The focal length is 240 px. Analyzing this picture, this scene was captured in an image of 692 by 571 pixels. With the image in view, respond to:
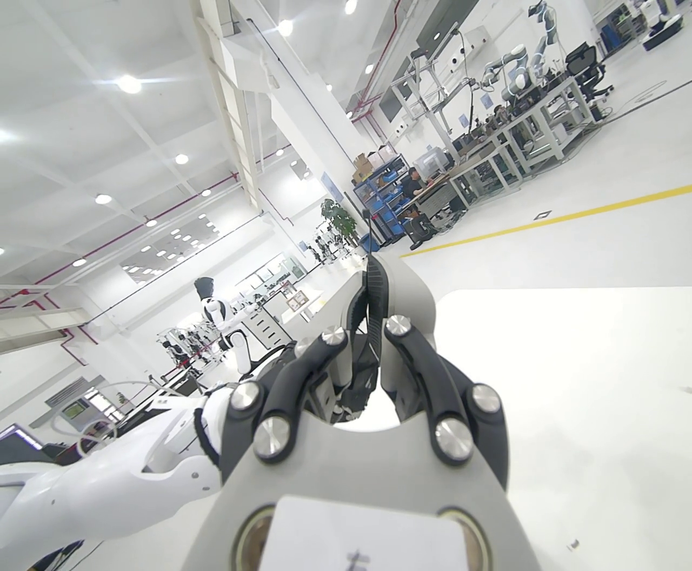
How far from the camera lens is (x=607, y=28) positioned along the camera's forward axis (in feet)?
13.466

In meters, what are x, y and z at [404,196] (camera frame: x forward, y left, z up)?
(4.601, -0.724, 1.344)

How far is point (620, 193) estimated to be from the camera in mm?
1870

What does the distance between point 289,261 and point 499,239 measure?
5333 millimetres

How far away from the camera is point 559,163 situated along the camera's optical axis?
10.378 ft

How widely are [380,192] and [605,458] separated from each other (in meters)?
4.657

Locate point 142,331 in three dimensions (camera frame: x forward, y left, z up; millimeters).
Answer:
(5803, 5394, -1544)

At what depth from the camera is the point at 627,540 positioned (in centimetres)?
21.0

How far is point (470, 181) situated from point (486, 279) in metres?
2.649

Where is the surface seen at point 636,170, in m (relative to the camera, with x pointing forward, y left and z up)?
(1.971, -2.208, 0.793)

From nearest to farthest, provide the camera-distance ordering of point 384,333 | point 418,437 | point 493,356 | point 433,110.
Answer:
1. point 418,437
2. point 384,333
3. point 493,356
4. point 433,110

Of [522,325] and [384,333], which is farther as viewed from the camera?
[522,325]

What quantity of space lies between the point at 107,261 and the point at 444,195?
7.848m

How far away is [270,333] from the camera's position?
3.367 meters

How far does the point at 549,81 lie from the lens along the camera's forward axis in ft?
10.957

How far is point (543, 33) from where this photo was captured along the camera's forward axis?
3.354m

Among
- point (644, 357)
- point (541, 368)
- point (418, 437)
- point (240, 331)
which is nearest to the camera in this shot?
point (418, 437)

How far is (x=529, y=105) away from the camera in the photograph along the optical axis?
3.243 m

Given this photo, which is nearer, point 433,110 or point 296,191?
point 433,110

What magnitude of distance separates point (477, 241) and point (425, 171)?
2.031 metres

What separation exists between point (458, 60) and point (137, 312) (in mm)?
8736

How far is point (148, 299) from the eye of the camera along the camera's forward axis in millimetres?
5945

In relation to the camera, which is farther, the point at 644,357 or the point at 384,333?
the point at 644,357
